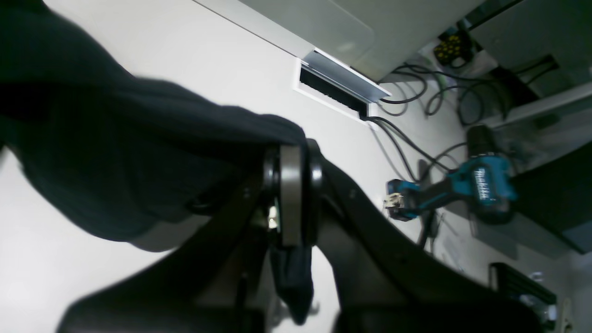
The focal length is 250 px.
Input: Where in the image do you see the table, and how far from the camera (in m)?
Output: (184, 55), 0.42 metres
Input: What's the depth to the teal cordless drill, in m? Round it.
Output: 0.46
